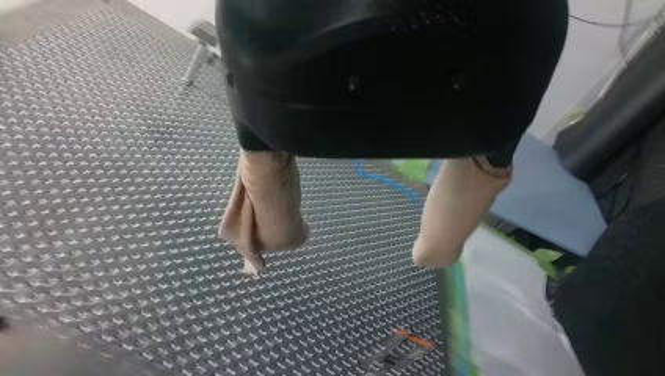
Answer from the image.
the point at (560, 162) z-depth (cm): 147.8
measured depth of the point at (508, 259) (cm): 102.0
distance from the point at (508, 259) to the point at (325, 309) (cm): 56.1
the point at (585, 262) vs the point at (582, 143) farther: point at (582, 143)
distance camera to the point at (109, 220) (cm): 52.2
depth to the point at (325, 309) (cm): 60.9
